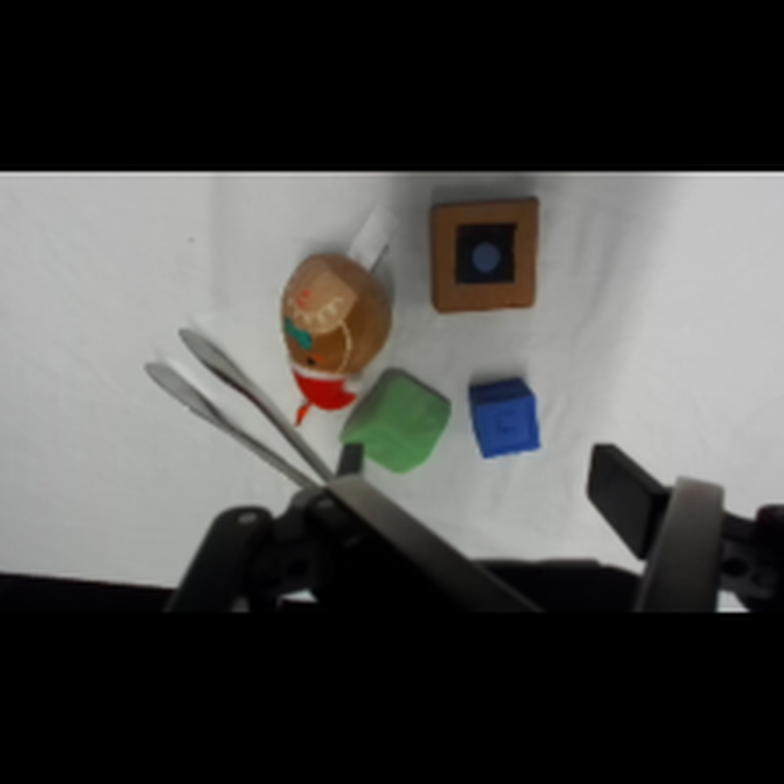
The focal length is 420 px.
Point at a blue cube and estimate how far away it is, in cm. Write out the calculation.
Position in the image: (502, 418)
Edge pixels: (498, 379), (510, 451)
Apparent size = √((510 − 498)² + (451 − 379)²) = 73 px
Real size ≈ 7.4 cm
Depth = focal length × real size ÷ apparent size = 420 × 7.4 ÷ 73 = 42.6 cm
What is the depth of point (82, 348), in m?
0.437
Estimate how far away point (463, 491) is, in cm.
48.6
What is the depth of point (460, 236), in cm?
36.4
